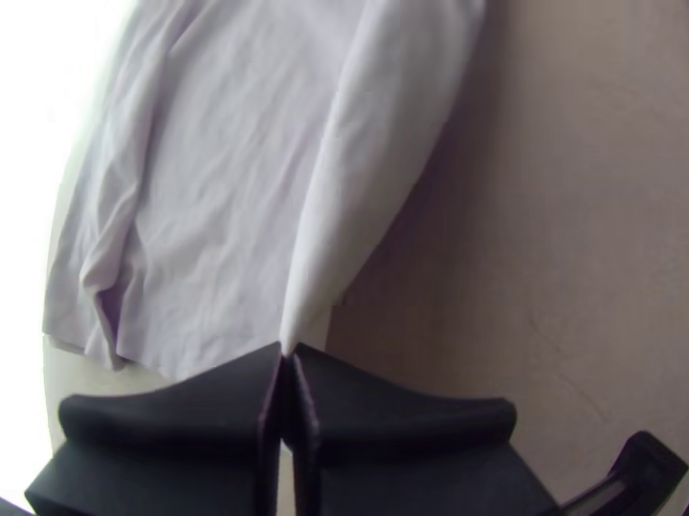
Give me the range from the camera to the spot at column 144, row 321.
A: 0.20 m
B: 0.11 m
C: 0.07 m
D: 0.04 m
A
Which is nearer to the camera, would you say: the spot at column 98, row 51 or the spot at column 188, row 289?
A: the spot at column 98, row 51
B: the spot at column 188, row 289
B
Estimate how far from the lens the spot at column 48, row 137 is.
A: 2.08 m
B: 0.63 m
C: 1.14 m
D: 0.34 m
D
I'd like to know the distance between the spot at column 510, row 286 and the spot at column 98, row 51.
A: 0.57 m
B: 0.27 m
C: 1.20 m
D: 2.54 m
A
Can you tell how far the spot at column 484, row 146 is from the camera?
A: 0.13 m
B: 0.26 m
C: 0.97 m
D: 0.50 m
A
